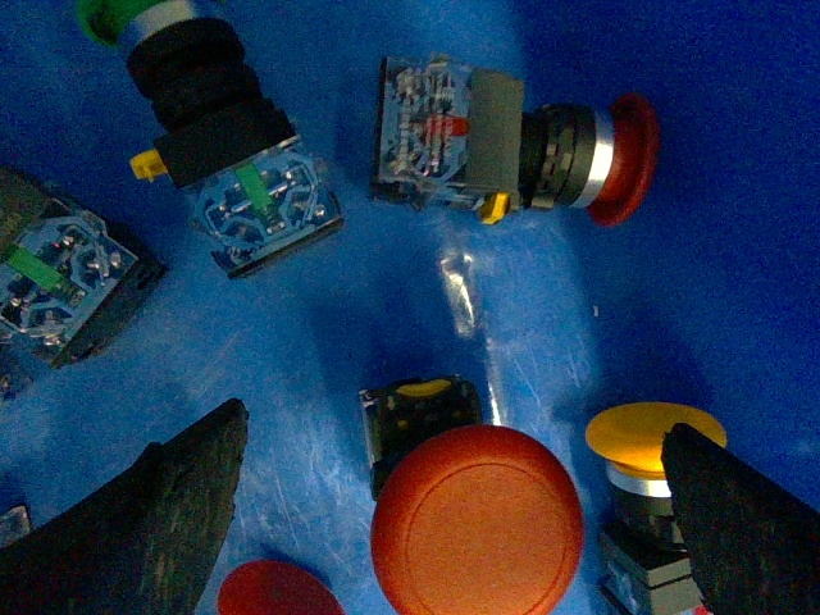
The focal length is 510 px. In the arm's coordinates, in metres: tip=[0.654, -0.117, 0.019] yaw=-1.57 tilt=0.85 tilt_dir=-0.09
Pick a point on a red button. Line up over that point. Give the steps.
Red button: pixel (475, 523)
Spot straight below the gripper: (452, 421)
Gap right in the image: about 0.002 m
Gap up in the image: about -0.018 m
Image right, in the arm's axes = (cos(yaw), sin(yaw)) = (cos(-1.57), sin(-1.57)) = (0.001, -1.000)
Image up, in the arm's axes = (-sin(yaw), cos(yaw)) = (1.000, 0.001)
Move = gap right * image right + gap up * image up = 0.002 * (0.001, -1.000) + (-0.018) * (1.000, 0.001) = (-0.018, -0.002) m
New position = tip + move = (0.654, -0.117) + (-0.018, -0.002) = (0.636, -0.119) m
Distance to move = sqrt((-0.018)^2 + (-0.002)^2) = 0.018 m
Lined up before the move (within 0.02 m)? 0.018 < 0.02, so yes
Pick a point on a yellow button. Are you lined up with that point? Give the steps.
Yellow button: pixel (652, 442)
Spot straight below the gripper: (452, 421)
Gap right in the image: about 0.065 m
Gap up in the image: about -0.001 m
Image right, in the arm's axes = (cos(yaw), sin(yaw)) = (cos(-1.57), sin(-1.57)) = (0.001, -1.000)
Image up, in the arm's axes = (-sin(yaw), cos(yaw)) = (1.000, 0.001)
Move = gap right * image right + gap up * image up = 0.065 * (0.001, -1.000) + (-0.001) * (1.000, 0.001) = (-0.001, -0.065) m
New position = tip + move = (0.654, -0.117) + (-0.001, -0.065) = (0.653, -0.182) m
Distance to move = sqrt((-0.001)^2 + (-0.065)^2) = 0.065 m
Lined up (within 0.02 m)? 0.065 >= 0.02, so no
